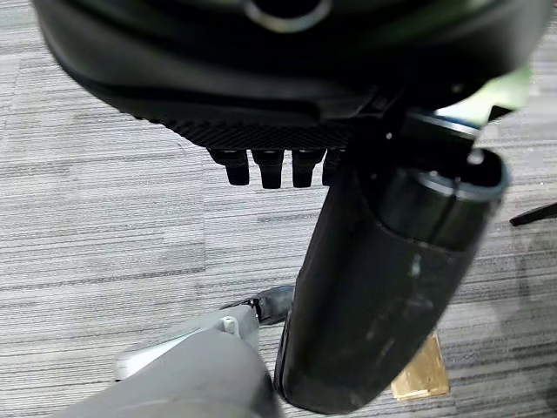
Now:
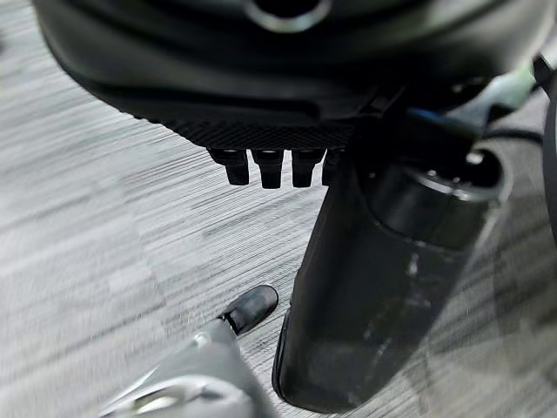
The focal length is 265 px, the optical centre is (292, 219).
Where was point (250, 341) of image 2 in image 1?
[267, 335]
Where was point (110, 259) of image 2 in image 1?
[172, 213]
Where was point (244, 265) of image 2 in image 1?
[286, 260]
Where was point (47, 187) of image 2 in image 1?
[143, 136]
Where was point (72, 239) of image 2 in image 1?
[148, 186]
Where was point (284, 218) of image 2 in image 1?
hidden
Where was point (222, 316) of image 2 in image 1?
[250, 301]
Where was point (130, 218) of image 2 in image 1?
[200, 183]
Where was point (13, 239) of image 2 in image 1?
[102, 170]
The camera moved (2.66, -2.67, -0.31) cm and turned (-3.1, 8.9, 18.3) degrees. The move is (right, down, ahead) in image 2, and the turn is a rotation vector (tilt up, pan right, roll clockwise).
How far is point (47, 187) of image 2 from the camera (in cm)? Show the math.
Match in image 1: (143, 136)
Lens distortion: small
Without the rotation = (143, 136) rotated by (3.1, -8.9, -18.3) degrees = (56, 175)
Shift in y = 175 - 187 = -12 px
Pixels from centre = 175 - 219 = -44 px
Depth = (focal length · move down - pixels from centre · move ahead) / shift = (265 · (-2.67) - (-44) · (-0.31)) / (-12) = (-707.55 - 13.64) / (-12) = -721.19 / (-12) = 60.1 cm
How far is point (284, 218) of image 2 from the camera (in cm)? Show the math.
Match in image 1: hidden, so can't triangulate
Depth by eye ≈ 63.6 cm
